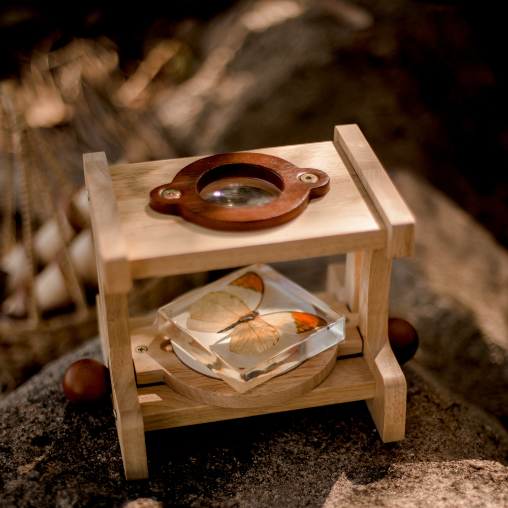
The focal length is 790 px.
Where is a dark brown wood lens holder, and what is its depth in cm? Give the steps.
Location: (232, 169)
Opposite edges: (150, 196), (328, 186)
Size in pixels = √((328 − 150)² + (196 − 186)²) = 178 px
Physical size ≈ 8.8 cm
Distance = focal length × physical size / size in pixels = 790 × 8.8 / 178 = 39.1 cm
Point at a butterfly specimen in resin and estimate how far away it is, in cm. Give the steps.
Location: (247, 316)
Opposite edges: (191, 307), (325, 325)
Size in pixels = √((325 − 191)² + (325 − 307)²) = 135 px
Physical size ≈ 7.4 cm
Distance = focal length × physical size / size in pixels = 790 × 7.4 / 135 = 43.3 cm
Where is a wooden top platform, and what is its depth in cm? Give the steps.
Location: (243, 249)
Opposite edges: (121, 226), (375, 210)
Size in pixels = √((375 − 121)² + (226 − 210)²) = 255 px
Physical size ≈ 11.9 cm
Distance = focal length × physical size / size in pixels = 790 × 11.9 / 255 = 36.9 cm
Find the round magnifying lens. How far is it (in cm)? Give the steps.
Location: (240, 192)
Opposite edges: (199, 192), (280, 192)
Size in pixels = 280 − 199 = 81 px
Physical size ≈ 4.1 cm
Distance = focal length × physical size / size in pixels = 790 × 4.1 / 81 = 40.0 cm
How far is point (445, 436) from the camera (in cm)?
44.3
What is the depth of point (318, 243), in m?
0.36
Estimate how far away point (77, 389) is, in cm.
42.9
